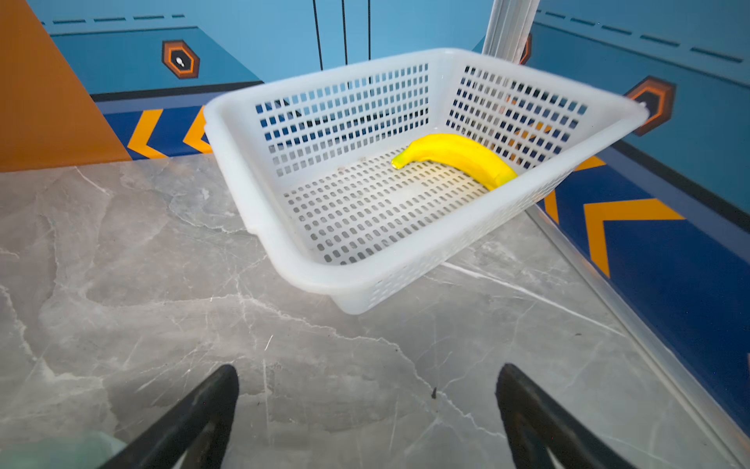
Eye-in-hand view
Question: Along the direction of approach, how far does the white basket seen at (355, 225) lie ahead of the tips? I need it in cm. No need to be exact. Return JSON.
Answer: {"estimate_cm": 19}

